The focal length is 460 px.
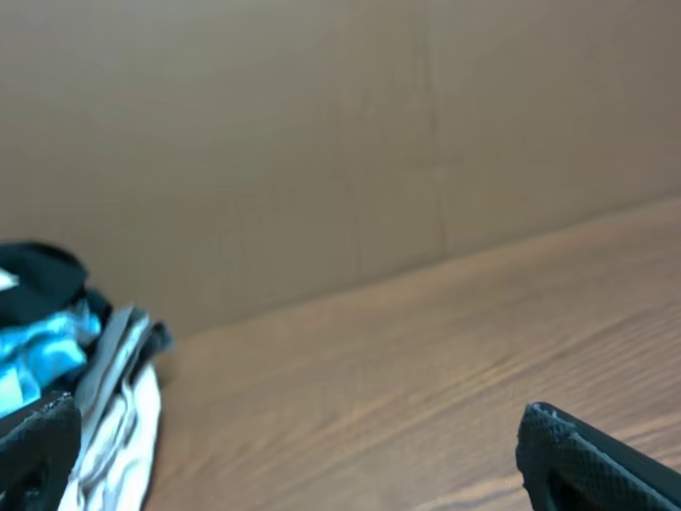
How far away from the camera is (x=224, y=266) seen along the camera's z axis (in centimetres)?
61.7

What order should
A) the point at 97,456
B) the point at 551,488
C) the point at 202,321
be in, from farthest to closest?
the point at 202,321 → the point at 97,456 → the point at 551,488

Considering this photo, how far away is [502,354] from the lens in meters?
0.483

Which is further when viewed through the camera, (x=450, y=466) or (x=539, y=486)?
(x=450, y=466)

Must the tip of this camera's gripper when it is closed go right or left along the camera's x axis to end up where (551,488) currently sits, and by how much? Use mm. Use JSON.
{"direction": "right", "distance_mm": 47}

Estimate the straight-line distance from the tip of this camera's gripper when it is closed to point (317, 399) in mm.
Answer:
378

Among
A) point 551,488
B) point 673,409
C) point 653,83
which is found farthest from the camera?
point 653,83

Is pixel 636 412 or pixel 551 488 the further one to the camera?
pixel 636 412

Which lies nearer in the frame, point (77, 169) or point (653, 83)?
point (77, 169)

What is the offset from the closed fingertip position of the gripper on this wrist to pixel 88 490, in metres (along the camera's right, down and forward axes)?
(-0.184, 0.146, 0.240)

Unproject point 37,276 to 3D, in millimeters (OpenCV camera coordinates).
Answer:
(-254, 17, 364)

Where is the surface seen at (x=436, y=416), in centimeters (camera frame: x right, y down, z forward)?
(8.3, 14.1, 41.1)

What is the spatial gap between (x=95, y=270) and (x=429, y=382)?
0.423 meters

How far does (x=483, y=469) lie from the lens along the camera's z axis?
1.152 feet

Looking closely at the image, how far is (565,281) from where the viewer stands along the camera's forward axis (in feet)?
1.999

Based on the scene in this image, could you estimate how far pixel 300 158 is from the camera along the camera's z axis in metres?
0.613

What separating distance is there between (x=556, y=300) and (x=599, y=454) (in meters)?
0.541

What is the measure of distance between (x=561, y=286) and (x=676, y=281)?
0.121 m

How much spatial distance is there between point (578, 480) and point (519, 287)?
56.9 cm

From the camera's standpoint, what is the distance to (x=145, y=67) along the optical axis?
0.517 m

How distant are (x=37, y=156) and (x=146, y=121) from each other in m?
0.131

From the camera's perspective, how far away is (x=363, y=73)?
2.012 feet

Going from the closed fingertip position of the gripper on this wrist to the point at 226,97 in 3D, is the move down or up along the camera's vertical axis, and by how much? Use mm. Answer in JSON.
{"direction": "up", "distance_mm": 229}

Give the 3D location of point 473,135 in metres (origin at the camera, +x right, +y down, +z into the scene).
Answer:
(0.195, -0.177, 0.699)

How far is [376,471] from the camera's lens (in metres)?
0.361

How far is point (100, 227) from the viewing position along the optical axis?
0.548m

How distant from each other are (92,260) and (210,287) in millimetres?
153
